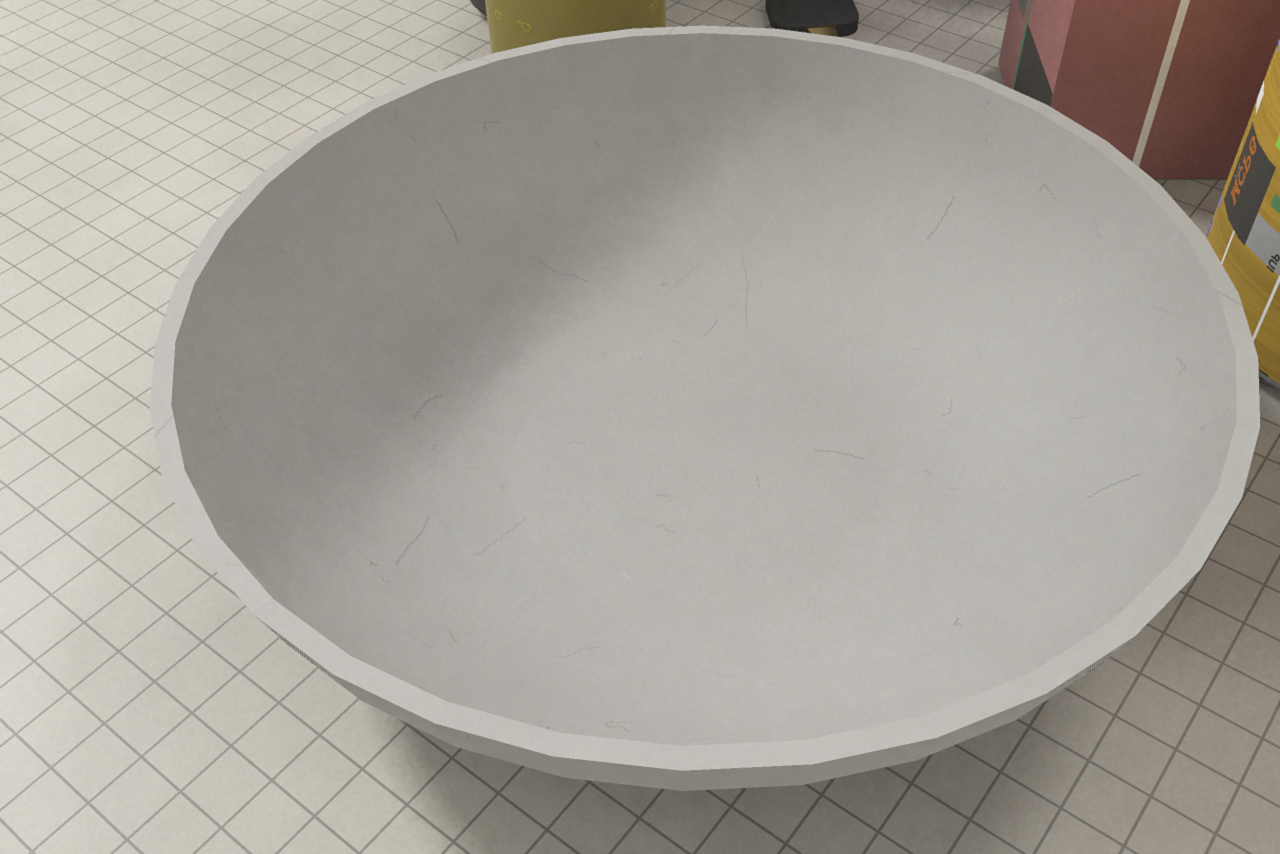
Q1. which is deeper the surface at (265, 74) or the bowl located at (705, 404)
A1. the surface at (265, 74)

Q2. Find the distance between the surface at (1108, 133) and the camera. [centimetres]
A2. approximately 27.5 cm

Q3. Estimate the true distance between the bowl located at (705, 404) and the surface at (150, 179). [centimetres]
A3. approximately 15.3 cm

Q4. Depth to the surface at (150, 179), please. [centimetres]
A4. approximately 29.5 cm

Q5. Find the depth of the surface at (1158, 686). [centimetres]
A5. approximately 19.2 cm

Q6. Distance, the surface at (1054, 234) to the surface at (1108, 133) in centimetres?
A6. approximately 6.5 cm

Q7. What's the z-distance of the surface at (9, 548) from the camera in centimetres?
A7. approximately 21.8 cm

